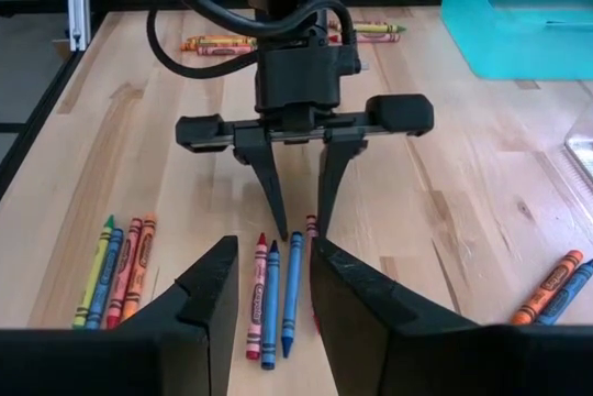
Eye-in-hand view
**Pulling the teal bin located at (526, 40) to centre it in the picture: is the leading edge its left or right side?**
left

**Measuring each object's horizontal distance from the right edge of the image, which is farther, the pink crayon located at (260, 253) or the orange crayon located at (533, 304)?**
the pink crayon

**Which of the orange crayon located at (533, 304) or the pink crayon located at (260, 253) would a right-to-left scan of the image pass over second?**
the pink crayon

